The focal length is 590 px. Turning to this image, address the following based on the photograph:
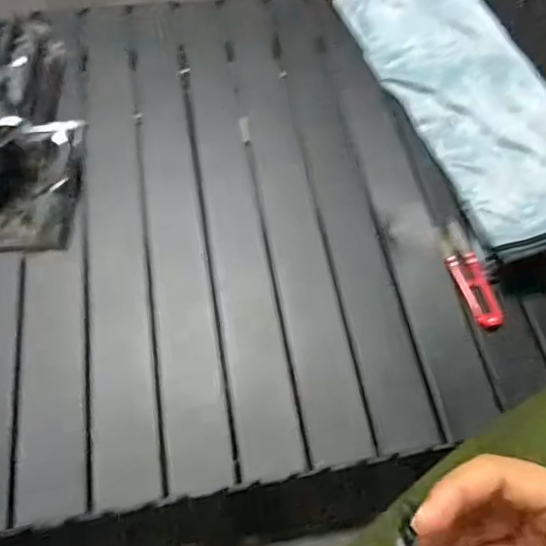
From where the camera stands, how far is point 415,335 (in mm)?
551

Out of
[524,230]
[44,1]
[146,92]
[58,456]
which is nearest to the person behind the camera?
[58,456]

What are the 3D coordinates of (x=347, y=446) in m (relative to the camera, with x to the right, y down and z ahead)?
(0.063, 0.145, 0.506)

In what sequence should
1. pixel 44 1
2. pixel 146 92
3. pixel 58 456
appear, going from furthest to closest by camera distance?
pixel 44 1 → pixel 146 92 → pixel 58 456

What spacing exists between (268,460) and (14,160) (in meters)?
0.374

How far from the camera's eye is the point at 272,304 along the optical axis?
1.823ft

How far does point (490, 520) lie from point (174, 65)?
0.599 m

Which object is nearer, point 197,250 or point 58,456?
point 58,456

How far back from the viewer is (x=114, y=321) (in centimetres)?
54.3

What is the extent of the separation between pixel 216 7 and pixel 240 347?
473mm

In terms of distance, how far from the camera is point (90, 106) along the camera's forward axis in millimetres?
650

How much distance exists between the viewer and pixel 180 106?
2.169 feet

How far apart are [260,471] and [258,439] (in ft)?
0.080

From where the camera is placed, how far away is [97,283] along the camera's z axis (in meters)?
0.557

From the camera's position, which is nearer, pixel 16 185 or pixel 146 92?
pixel 16 185

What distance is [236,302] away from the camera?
1.819ft

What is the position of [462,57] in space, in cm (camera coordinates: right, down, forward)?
(22.8, -26.0, 68.3)

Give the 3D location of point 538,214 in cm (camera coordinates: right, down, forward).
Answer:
(25.4, -5.6, 55.2)

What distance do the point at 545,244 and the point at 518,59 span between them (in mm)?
273

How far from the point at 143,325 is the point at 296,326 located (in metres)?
0.140

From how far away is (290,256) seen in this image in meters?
0.580

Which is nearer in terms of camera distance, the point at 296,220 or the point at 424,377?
the point at 424,377

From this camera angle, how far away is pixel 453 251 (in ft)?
1.934
